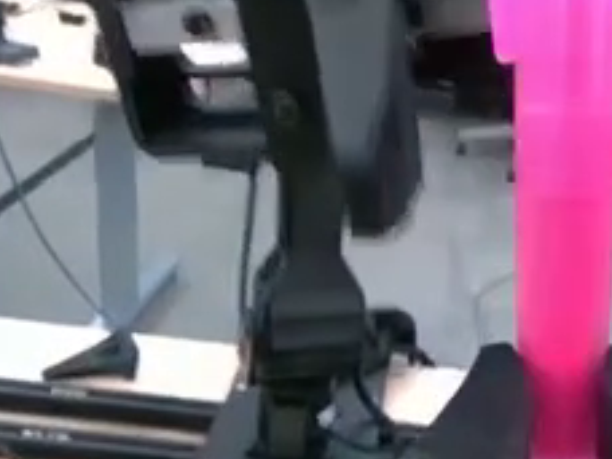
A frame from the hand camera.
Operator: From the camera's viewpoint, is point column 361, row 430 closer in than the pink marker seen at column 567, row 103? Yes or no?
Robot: no
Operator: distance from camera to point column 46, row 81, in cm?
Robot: 189.6 cm
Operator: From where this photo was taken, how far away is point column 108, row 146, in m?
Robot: 2.309 m
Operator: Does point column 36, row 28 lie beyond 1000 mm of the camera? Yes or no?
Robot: yes
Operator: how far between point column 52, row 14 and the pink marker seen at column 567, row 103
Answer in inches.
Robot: 95.6 in
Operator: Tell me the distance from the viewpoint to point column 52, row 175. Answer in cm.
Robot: 342.1 cm
